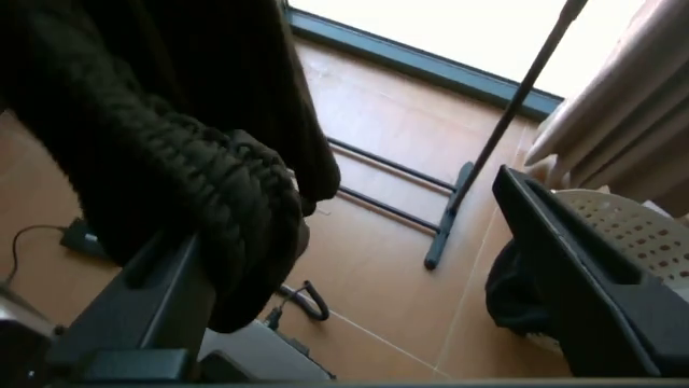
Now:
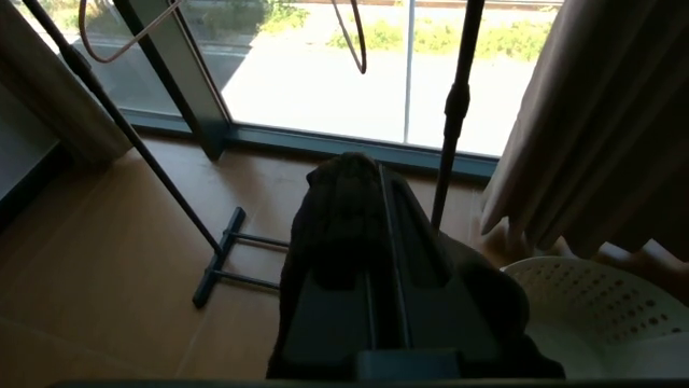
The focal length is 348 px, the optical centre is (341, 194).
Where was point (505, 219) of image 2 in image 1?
[553, 156]
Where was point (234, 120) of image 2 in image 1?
[289, 4]
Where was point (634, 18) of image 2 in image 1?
out of view
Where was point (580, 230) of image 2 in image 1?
[631, 179]
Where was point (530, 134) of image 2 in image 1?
[623, 59]
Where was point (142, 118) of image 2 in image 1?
out of view
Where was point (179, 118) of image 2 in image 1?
out of view
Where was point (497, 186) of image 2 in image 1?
[560, 118]
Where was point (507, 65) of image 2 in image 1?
out of view
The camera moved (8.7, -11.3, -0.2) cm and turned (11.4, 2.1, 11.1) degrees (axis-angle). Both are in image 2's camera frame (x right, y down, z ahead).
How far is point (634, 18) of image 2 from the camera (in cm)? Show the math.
Match in image 1: out of view, so can't triangulate
Estimated depth ~ 61.5 cm
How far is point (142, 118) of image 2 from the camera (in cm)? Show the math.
Match in image 1: out of view, so can't triangulate
Estimated depth ~ 176.6 cm
